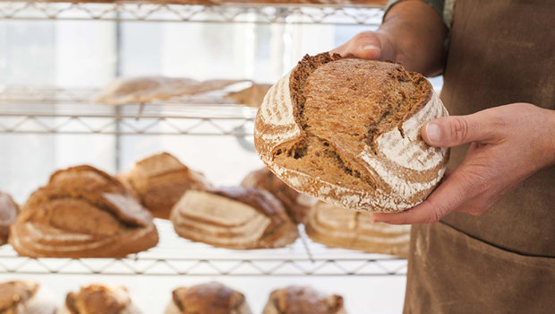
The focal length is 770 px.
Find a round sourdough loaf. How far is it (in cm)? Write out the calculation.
Pixel: (353, 134)
Opposite edges: (261, 107), (446, 161)
Apparent size = √((446 - 261)² + (161 - 107)²) = 193 px
True size ≈ 18.5 cm
Distance from the camera = focal length × true size / apparent size = 770 × 18.5 / 193 = 73.8 cm
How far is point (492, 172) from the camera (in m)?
0.749
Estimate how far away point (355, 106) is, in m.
0.743
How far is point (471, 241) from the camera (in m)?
0.930
